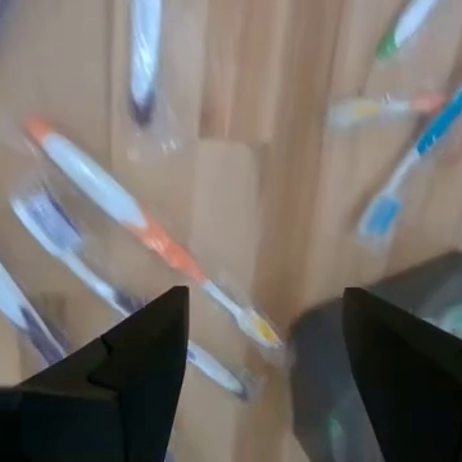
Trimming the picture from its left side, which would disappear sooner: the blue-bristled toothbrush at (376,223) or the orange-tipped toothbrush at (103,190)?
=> The orange-tipped toothbrush
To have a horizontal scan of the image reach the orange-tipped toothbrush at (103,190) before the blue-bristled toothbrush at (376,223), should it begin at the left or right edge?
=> Left
